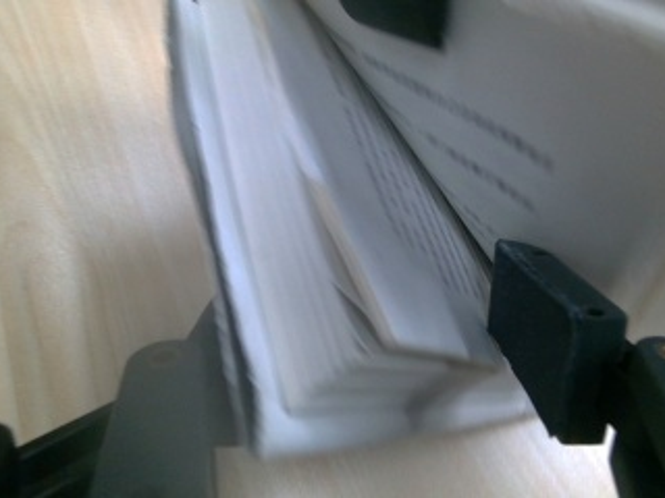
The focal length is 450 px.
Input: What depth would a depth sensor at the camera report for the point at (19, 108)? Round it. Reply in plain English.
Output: The point at (19, 108) sits about 17 centimetres away.
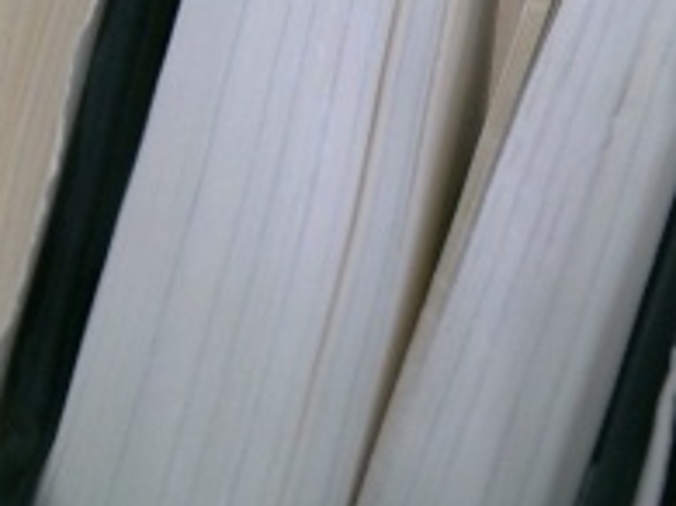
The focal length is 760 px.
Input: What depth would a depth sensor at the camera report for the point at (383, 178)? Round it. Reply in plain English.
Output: The point at (383, 178) sits about 7 centimetres away.
